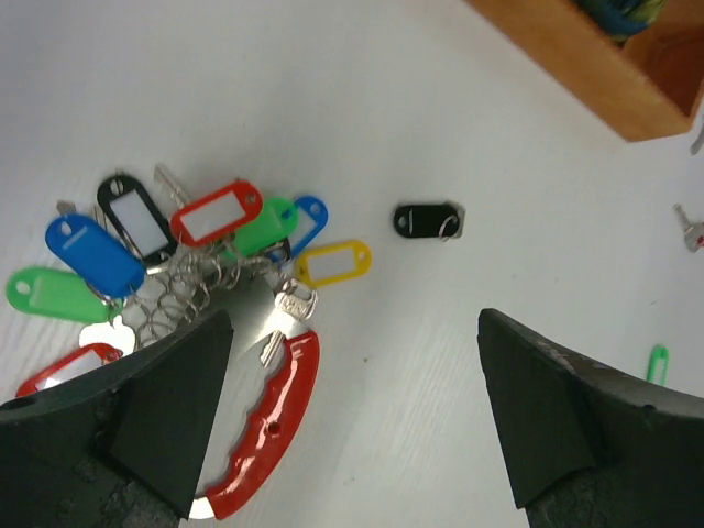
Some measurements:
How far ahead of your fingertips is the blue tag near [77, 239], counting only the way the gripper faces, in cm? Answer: approx. 5.5 cm
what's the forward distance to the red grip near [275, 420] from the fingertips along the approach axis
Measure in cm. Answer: approx. 0.7 cm
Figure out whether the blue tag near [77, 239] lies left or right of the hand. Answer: left
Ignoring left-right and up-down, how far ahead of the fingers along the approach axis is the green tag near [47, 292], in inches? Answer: approx. 1.4 in
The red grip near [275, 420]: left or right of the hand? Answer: left
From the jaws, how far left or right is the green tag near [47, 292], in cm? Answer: left: 14.1 cm
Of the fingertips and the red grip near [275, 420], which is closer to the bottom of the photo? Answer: the red grip near [275, 420]
